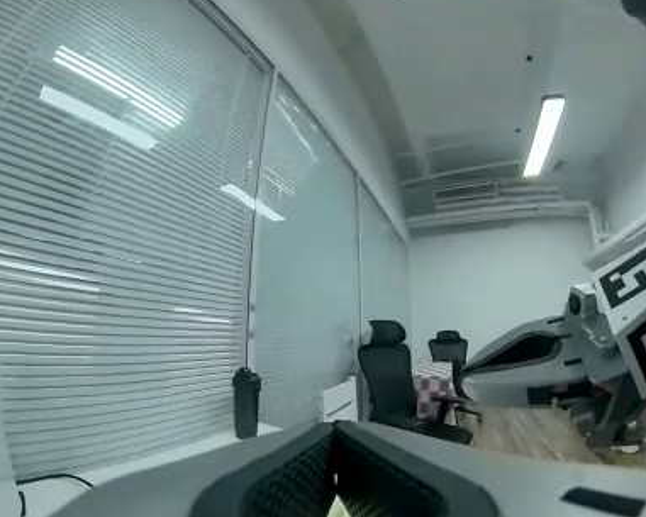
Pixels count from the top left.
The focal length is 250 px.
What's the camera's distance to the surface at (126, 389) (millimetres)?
471 millimetres

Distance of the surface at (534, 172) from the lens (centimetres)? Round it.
225 centimetres

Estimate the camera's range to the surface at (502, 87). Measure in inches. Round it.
78 inches

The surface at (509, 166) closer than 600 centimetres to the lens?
yes

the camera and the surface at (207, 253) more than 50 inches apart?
no

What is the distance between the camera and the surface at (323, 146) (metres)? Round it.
1.58 metres

